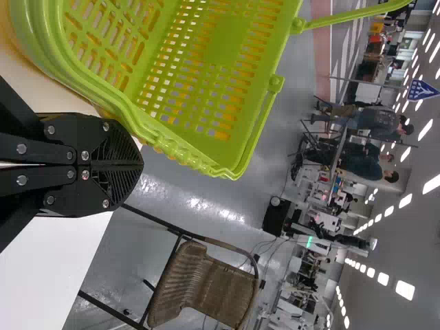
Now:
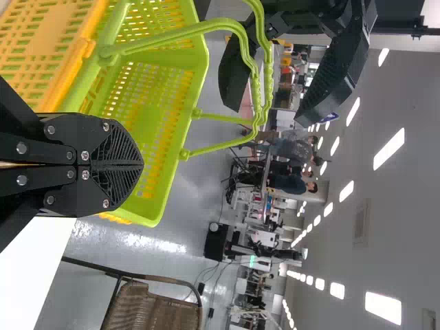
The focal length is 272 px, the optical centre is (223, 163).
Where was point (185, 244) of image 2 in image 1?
[245, 214]
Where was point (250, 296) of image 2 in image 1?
[303, 276]
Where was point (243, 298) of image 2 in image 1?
[295, 277]
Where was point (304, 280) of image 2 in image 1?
[364, 272]
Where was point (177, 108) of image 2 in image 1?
[274, 20]
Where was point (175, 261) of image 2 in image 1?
[234, 229]
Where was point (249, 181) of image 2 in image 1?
[318, 159]
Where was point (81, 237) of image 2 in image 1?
[147, 191]
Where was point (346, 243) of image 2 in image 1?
[424, 240]
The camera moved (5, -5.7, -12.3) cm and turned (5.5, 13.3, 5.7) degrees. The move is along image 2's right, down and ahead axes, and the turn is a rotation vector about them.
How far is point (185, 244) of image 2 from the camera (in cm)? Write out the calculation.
Same point in image 1: (245, 214)
Lens distortion: small
With the camera's turn undone = (245, 214) rotated by (-5.5, -13.3, -5.7) degrees = (188, 243)
Parallax in x = 188 - 185 = 3 px, too small to triangulate
Estimated depth ~ 345.8 cm
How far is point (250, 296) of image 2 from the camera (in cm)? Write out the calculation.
Same point in image 1: (303, 276)
Lens distortion: small
With the camera's turn undone = (303, 276) rotated by (-5.5, -13.3, -5.7) degrees = (252, 296)
Parallax in x = 252 - 250 = 2 px, too small to triangulate
Estimated depth ~ 747.5 cm
